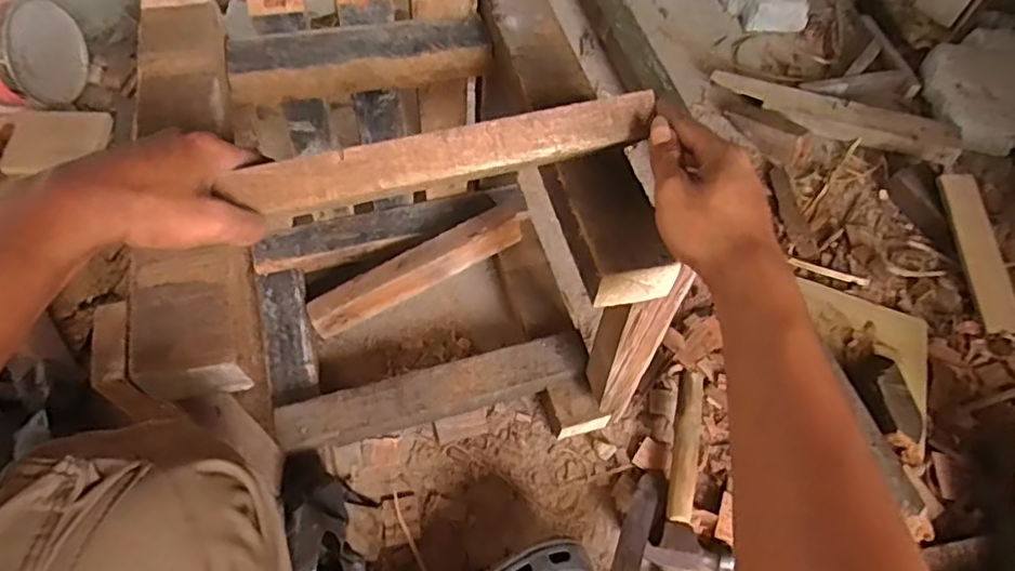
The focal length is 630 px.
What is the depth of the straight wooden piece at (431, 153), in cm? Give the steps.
Edge pixels: (224, 197), (651, 113)
True span ≈ 29.5 cm
Span in the image = sqrt((651 - 224)^2 + (197 - 113)^2) = 435 px
Depth = focal length * true span / span in the image = 630 * 29.5 / 435 = 42.7 cm
